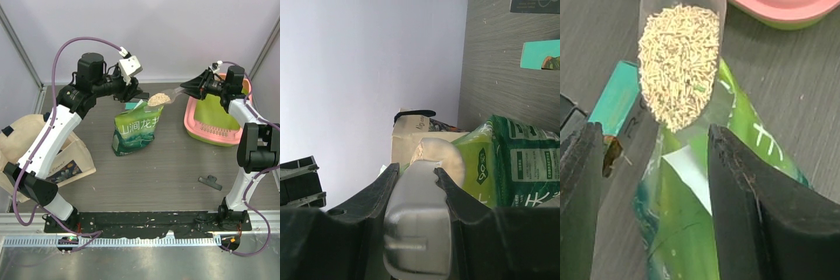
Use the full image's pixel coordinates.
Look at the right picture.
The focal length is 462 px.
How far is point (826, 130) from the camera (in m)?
0.494
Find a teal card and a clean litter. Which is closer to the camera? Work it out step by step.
Teal card: at (609, 100), depth ≈ 51.8 cm
Clean litter: at (679, 62), depth ≈ 30.3 cm
Comparison: 30.3 < 51.8
Answer: clean litter
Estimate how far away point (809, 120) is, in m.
0.503
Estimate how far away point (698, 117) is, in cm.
29.7
